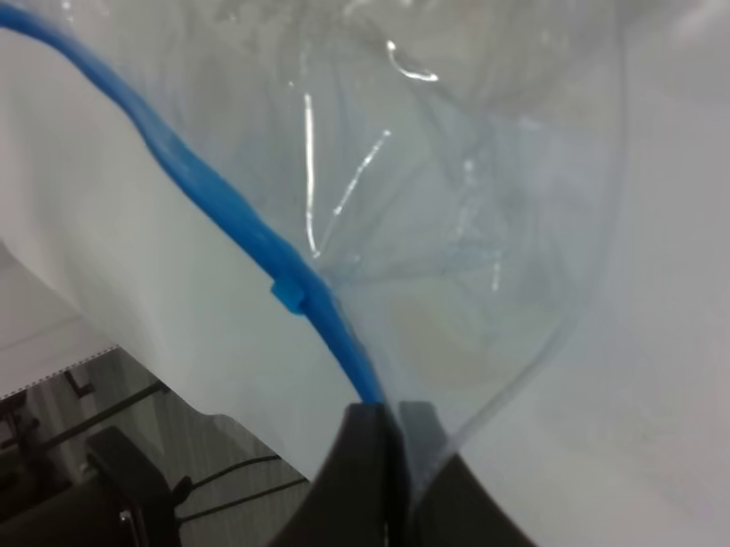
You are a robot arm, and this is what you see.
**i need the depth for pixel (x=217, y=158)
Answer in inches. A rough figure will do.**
14 inches

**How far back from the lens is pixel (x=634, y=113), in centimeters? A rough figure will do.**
20 centimeters

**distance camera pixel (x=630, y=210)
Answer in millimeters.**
210 millimeters

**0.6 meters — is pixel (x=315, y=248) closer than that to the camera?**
yes

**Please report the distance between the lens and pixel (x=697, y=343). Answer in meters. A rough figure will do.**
0.21 meters

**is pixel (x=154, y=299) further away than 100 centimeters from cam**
no

